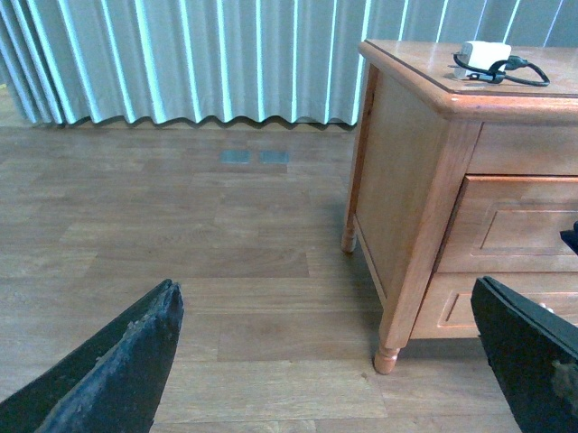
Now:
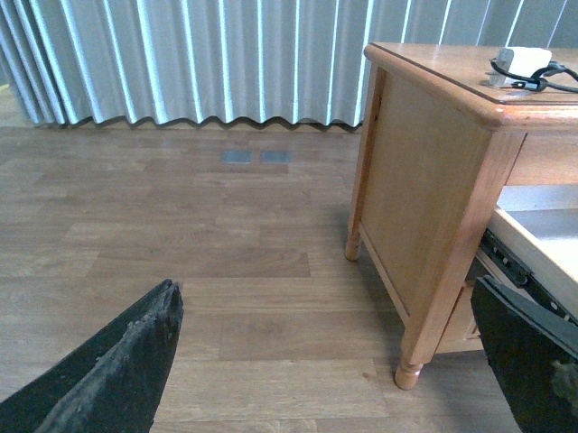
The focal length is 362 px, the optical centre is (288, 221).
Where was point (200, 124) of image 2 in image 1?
[198, 124]
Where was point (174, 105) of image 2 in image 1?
[173, 104]
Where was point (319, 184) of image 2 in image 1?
[317, 184]
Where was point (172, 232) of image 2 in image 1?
[171, 232]
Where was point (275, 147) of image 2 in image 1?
[274, 147]
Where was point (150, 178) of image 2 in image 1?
[148, 178]
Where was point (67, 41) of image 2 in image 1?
[64, 41]
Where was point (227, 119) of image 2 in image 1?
[225, 118]
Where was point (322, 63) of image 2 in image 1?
[321, 62]
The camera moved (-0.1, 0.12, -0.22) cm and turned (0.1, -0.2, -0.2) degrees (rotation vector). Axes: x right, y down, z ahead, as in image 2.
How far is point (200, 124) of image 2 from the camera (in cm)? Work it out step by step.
In image 1: (198, 124)
Lens distortion: small
Corrected for the turn = (198, 124) rotated by (-0.1, 0.2, 0.2) degrees = (200, 124)
Parallax in x = 200 - 200 = 0 px, too small to triangulate
Depth by eye ≈ 192.8 cm
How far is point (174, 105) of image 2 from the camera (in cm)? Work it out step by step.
In image 1: (173, 104)
Lens distortion: small
Corrected for the turn = (173, 104) rotated by (-0.1, 0.2, 0.2) degrees = (175, 104)
Parallax in x = 175 - 174 = 1 px, too small to triangulate
Depth by eye ≈ 183.6 cm
